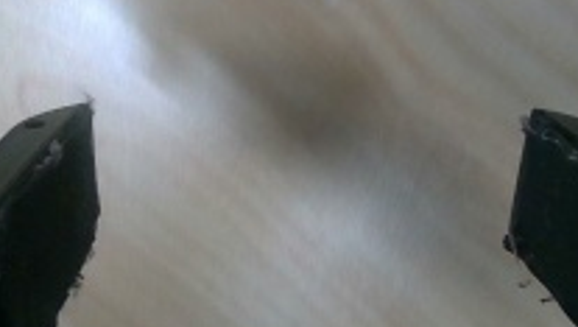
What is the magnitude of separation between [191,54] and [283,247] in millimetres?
54

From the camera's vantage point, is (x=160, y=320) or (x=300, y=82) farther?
(x=160, y=320)

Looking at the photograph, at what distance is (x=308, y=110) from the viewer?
0.140m

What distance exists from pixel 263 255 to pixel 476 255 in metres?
0.053

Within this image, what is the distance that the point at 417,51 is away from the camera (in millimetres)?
135

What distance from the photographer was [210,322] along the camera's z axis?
0.539 ft

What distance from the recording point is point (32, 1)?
0.414ft

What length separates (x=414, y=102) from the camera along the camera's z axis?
0.140 metres

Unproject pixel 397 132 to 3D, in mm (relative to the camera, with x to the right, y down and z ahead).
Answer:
(25, -7, 143)

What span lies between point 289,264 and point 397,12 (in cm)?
6.8

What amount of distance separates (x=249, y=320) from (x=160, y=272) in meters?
0.027

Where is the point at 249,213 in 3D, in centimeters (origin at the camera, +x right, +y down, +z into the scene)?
(-1.0, 1.2, 15.1)

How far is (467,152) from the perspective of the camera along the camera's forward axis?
0.146m

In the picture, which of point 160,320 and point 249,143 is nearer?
point 249,143

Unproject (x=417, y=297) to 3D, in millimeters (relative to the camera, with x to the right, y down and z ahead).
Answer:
(33, 34, 163)

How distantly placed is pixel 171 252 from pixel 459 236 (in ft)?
0.236

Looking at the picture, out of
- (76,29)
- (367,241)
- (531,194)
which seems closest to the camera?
(531,194)

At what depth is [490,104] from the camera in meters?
0.141

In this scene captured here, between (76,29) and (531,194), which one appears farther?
(76,29)

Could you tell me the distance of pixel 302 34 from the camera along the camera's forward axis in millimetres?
132

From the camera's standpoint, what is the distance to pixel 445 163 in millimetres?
147

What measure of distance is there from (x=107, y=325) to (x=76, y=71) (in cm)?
7.1

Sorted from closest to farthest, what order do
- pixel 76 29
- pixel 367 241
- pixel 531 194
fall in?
pixel 531 194 < pixel 76 29 < pixel 367 241
